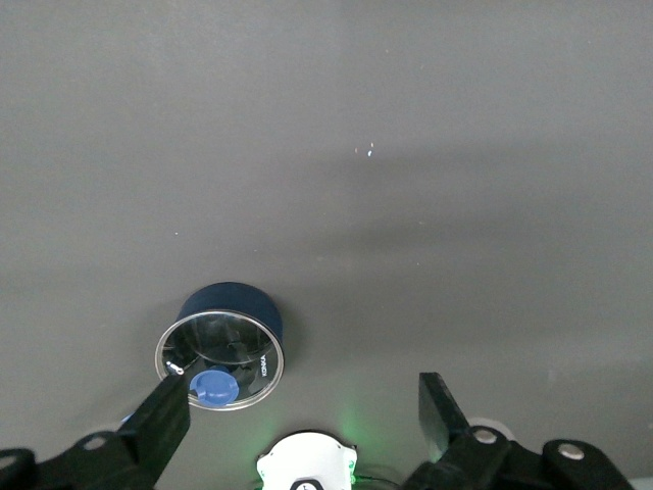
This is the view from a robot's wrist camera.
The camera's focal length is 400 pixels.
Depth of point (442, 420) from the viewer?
0.118m

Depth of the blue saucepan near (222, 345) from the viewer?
0.541m

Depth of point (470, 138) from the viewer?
0.516m

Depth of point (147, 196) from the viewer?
0.516m

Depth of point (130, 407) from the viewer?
0.660m

